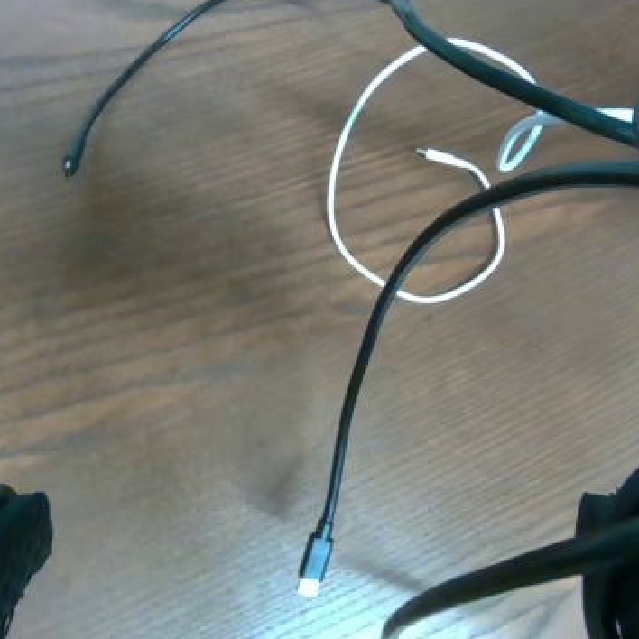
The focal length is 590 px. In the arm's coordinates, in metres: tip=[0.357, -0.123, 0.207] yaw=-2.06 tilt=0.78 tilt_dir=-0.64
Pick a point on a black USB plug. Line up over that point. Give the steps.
Black USB plug: pixel (318, 549)
Spot straight below the gripper: (251, 511)
Offset right in the picture ≈ 0.034 m
Offset up in the picture ≈ -0.018 m
Picture right, in the arm's axes = (cos(yaw), sin(yaw)) = (cos(-2.06), sin(-2.06)) = (-0.470, -0.883)
Picture up, in the arm's axes = (-sin(yaw), cos(yaw)) = (0.883, -0.470)
Move = offset right × picture right + offset up × picture up = 0.034 × (-0.470, -0.883) + (-0.018) × (0.883, -0.470) = (-0.032, -0.022) m
Target = tip + move = (0.357, -0.123) + (-0.032, -0.022) = (0.325, -0.145) m
Length of the move = √((-0.032)² + (-0.022)²) = 0.039 m
Lined up already (within 0.02 m)? 0.039 ≥ 0.02, so no
